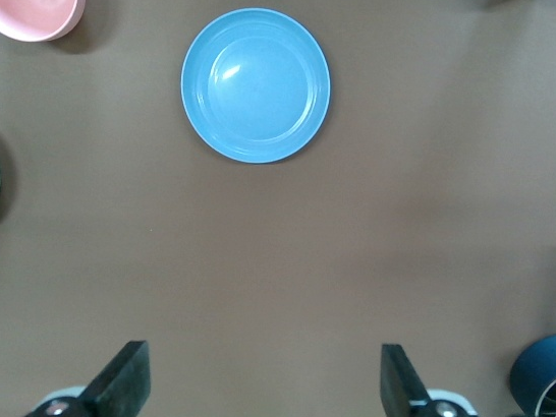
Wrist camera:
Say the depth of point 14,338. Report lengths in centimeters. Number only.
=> 66.2
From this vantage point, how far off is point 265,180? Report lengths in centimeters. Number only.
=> 57.9
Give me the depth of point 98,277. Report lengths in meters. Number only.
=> 0.628
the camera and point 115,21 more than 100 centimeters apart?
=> No.
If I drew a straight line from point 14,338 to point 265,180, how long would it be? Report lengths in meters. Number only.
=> 0.494
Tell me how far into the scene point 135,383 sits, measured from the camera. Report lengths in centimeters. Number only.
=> 13.9
